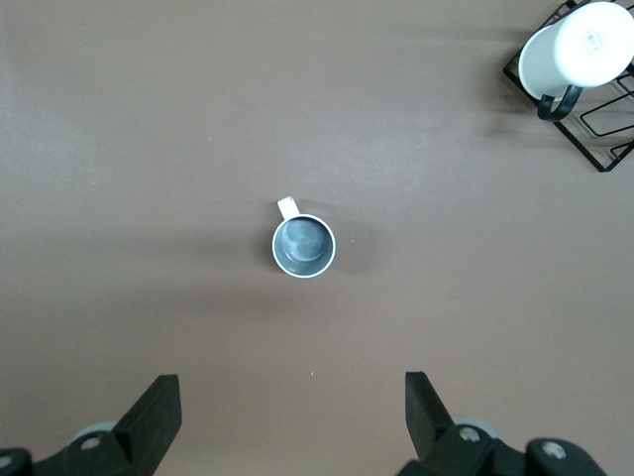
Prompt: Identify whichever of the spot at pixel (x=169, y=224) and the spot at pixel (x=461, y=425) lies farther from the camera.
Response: spot at pixel (x=169, y=224)

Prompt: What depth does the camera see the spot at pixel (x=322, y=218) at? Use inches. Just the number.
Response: 23

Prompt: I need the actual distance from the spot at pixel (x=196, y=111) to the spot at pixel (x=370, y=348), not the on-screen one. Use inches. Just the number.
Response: 18

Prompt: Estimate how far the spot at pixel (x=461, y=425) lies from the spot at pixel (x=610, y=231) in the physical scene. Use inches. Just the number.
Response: 25

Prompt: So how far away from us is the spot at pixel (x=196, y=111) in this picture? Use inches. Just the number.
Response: 22

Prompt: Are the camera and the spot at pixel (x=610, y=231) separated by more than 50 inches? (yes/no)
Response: No.

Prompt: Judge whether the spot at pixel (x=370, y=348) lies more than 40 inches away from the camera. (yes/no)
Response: No.

